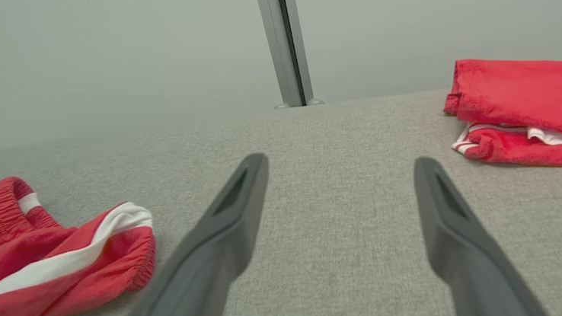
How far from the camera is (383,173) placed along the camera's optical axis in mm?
288

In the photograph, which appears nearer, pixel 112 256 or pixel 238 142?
pixel 112 256

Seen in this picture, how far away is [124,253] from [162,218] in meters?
0.06

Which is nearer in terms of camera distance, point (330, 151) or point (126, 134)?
point (330, 151)

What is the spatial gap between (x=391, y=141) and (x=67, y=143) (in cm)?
41.0

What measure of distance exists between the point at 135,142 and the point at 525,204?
400mm

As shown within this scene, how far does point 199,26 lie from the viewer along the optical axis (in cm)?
71.0

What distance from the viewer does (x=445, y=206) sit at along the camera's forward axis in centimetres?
8.3

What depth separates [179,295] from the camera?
69 mm

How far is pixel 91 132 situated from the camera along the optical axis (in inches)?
34.86

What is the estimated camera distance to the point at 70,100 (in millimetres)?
851

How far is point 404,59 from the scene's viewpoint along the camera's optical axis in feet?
2.19

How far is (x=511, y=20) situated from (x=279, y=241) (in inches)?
23.75

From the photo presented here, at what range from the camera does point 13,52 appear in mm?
811

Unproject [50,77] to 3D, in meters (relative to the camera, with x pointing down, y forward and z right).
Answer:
(-0.166, 0.827, -0.463)

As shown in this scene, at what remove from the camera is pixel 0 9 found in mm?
764

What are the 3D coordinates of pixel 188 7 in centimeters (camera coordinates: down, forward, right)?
(-27.2, 69.4, -16.4)

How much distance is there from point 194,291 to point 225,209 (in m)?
0.02

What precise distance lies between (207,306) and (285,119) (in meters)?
0.36

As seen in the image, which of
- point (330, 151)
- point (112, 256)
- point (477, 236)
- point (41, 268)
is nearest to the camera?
point (477, 236)

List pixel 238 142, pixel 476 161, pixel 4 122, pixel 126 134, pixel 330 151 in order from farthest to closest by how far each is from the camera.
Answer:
pixel 4 122
pixel 126 134
pixel 238 142
pixel 330 151
pixel 476 161

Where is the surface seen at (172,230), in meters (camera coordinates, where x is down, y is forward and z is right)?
(0.052, 0.289, -0.078)

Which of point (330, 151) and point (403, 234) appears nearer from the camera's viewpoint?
point (403, 234)
